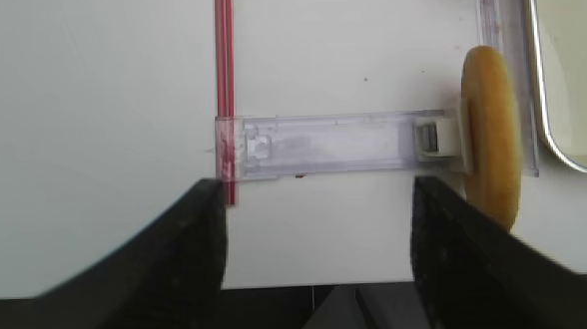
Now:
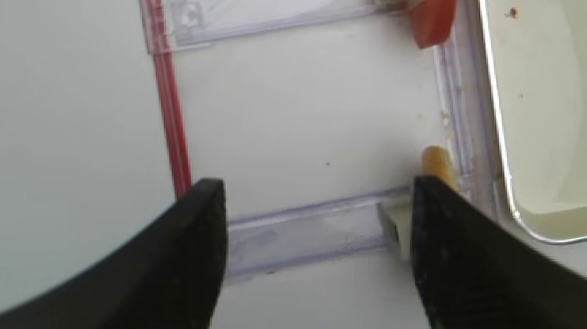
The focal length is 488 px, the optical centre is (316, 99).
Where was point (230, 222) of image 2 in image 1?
[265, 123]
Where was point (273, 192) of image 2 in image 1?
[310, 100]
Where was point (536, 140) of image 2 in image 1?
[566, 80]
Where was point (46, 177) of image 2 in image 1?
[96, 58]
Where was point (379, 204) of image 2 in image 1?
[413, 122]
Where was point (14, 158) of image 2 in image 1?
[69, 35]
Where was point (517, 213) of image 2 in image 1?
[548, 136]
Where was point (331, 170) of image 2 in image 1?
[369, 86]
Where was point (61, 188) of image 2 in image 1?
[108, 70]
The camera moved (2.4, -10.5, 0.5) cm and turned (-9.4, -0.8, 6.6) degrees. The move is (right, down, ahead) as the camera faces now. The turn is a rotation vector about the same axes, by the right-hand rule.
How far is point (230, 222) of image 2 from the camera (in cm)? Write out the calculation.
Match in image 1: (265, 123)
Lens distortion: small
Without the rotation = (265, 123) rotated by (9.4, 0.8, -6.6) degrees = (270, 48)
Shift in y = 48 - 222 = -174 px
Pixels from centre = 48 - 99 = -51 px
Depth = (focal length · move down - pixels from centre · move ahead) / shift = (488 · (-10.5) - (-51) · 0.5) / (-174) = (-5124 - (-25.5)) / (-174) = -5098.5 / (-174) = 29.3 cm
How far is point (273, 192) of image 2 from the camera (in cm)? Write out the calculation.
Match in image 1: (310, 100)
Lens distortion: small
Without the rotation = (310, 100) rotated by (9.4, 0.8, -6.6) degrees = (312, 20)
Shift in y = 20 - 192 = -172 px
Pixels from centre = 20 - 99 = -79 px
Depth = (focal length · move down - pixels from centre · move ahead) / shift = (488 · (-10.5) - (-79) · 0.5) / (-172) = (-5124 - (-39.5)) / (-172) = -5084.5 / (-172) = 29.6 cm
